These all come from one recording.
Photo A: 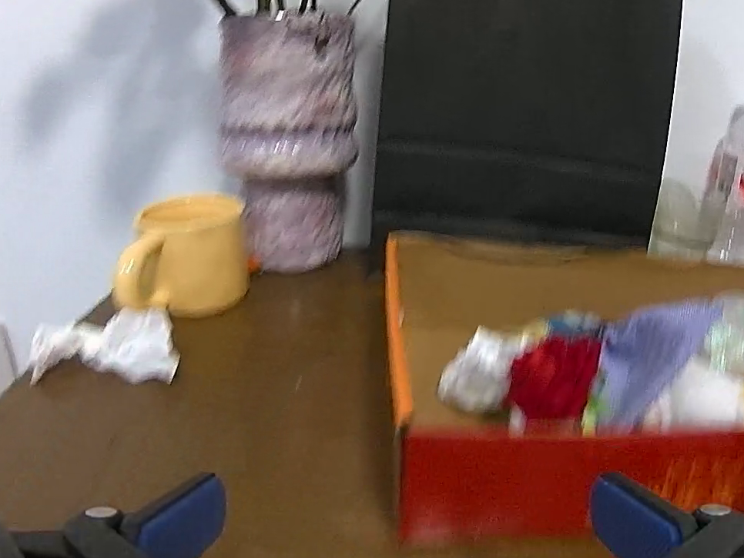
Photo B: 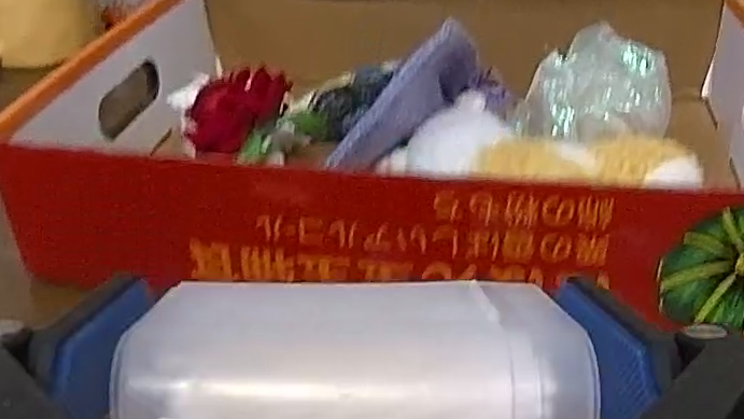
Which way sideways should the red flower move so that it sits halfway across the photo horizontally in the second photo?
right
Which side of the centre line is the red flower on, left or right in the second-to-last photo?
right
